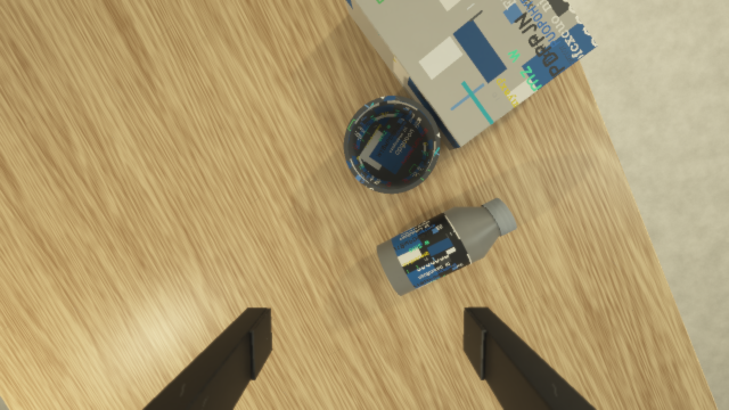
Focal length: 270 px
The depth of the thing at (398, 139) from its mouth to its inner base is 4 cm.
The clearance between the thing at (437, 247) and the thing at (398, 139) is 3 cm.
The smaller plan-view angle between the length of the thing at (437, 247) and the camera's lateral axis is 29 degrees.
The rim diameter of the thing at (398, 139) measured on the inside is 7 cm.
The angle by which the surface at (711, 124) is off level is 0 degrees.
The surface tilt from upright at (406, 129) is 89 degrees.
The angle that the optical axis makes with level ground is 80 degrees.
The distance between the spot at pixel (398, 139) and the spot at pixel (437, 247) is 10 cm.
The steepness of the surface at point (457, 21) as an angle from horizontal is 0 degrees.
